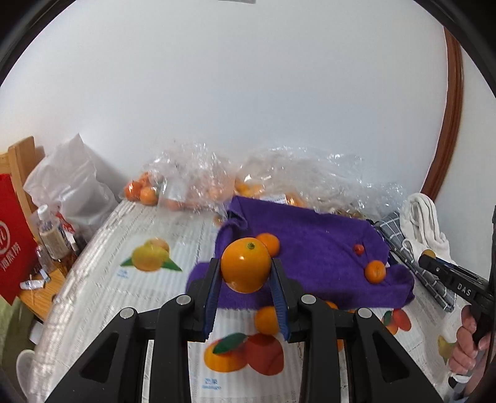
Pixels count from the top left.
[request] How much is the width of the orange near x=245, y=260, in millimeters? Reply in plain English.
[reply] The width of the orange near x=245, y=260 is 29 millimeters.
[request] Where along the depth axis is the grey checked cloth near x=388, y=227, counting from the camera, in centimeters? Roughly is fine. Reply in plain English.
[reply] The range from the camera to the grey checked cloth near x=388, y=227 is 39 centimeters.
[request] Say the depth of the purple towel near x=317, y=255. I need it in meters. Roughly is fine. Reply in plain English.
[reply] From where the picture was taken, the purple towel near x=317, y=255 is about 0.31 meters away.
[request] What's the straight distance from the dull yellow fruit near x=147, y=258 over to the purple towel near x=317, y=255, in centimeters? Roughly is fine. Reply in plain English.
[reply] The dull yellow fruit near x=147, y=258 and the purple towel near x=317, y=255 sit about 27 centimeters from each other.
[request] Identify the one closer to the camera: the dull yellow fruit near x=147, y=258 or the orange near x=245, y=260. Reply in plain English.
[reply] Of the two, the dull yellow fruit near x=147, y=258 and the orange near x=245, y=260, the one nearest the camera is the orange.
